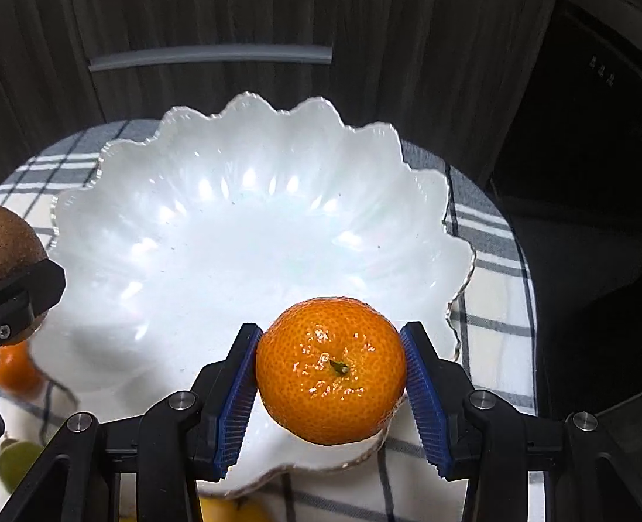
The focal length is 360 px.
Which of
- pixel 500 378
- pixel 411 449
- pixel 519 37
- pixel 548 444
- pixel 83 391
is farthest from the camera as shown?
pixel 519 37

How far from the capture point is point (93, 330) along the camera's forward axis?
0.684 feet

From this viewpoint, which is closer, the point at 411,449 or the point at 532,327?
the point at 411,449

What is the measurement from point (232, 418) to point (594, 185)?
552mm

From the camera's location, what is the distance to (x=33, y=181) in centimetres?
32.2

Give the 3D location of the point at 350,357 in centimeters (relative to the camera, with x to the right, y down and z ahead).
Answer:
(0.8, 2.6, 9.5)

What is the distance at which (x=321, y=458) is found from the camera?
0.476ft

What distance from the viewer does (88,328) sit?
205 mm

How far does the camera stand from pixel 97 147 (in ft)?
1.17

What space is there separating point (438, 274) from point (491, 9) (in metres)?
0.61

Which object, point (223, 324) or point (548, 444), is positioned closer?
point (548, 444)

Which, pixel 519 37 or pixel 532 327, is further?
pixel 519 37

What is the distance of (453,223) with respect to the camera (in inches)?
11.86

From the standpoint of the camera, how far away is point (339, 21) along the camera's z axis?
0.57 m

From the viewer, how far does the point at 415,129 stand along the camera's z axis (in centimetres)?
76.1

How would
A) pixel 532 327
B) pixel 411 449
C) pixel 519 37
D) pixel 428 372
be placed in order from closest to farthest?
pixel 428 372 < pixel 411 449 < pixel 532 327 < pixel 519 37

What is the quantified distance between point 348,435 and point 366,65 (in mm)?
711

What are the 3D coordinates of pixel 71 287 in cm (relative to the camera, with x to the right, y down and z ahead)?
(-17.5, 2.2, 20.9)

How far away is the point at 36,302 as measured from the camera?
10.2 centimetres

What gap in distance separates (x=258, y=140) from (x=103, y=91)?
717mm

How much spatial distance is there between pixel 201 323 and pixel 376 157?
17.8 cm

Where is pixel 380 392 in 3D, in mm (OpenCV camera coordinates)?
(16, 36, 93)

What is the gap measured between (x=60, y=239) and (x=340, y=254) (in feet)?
0.70
